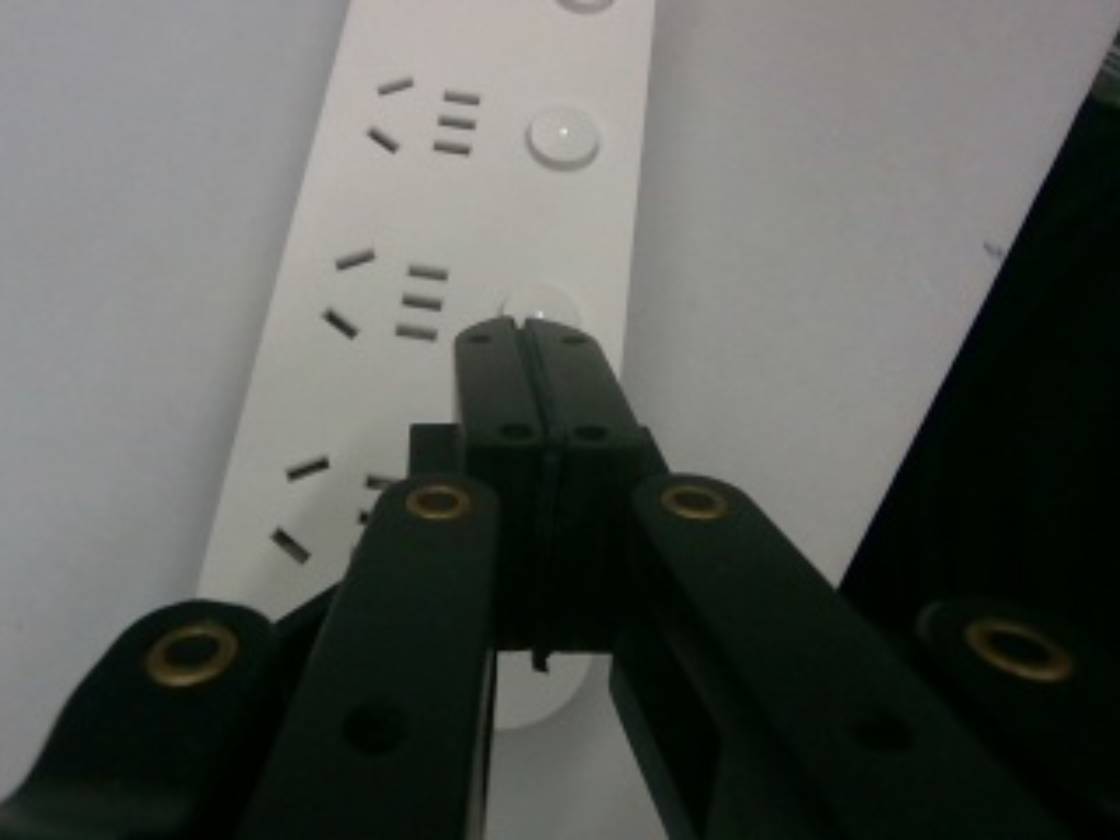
> Tell me the distance from the camera to the power strip.
15.4 cm.
> How wide must the gripper open to fit around the round button at (561, 131)?
1.4 cm.
> Could you estimate how far the round button at (561, 131) is from the camera?
16.0 cm.
